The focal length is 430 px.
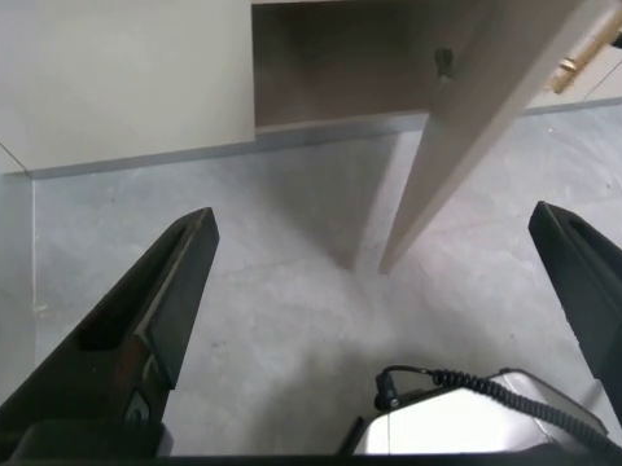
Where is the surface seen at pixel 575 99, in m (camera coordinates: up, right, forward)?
(0.347, 0.683, 1.025)

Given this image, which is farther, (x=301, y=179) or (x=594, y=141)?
(x=594, y=141)

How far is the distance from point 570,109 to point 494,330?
2.433 feet

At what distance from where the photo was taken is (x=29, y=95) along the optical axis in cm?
64.2

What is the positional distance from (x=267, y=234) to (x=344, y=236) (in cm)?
16.8

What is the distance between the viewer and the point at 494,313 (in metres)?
0.90

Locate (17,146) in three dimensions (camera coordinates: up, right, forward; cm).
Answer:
(14.3, -48.6, 73.4)

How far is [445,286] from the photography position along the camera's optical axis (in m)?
0.91

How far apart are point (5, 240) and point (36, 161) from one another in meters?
0.15

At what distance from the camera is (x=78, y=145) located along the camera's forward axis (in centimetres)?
76.8

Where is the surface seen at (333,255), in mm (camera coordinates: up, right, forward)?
(-49, 51, 918)

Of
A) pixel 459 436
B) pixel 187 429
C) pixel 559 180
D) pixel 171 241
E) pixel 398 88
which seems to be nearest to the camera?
pixel 171 241

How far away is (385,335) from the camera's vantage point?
0.85m

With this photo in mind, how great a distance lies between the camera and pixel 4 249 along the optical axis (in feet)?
2.48

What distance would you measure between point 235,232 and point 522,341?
2.190ft

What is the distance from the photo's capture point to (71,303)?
0.81m

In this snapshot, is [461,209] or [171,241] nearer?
[171,241]

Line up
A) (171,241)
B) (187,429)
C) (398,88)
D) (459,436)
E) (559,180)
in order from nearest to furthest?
(171,241)
(459,436)
(187,429)
(398,88)
(559,180)

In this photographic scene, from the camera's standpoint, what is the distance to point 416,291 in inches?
35.44

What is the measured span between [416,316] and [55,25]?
2.534ft

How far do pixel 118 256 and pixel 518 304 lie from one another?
33.82 inches

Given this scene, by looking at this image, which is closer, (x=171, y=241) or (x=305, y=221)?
(x=171, y=241)

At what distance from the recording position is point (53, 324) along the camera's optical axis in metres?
0.80
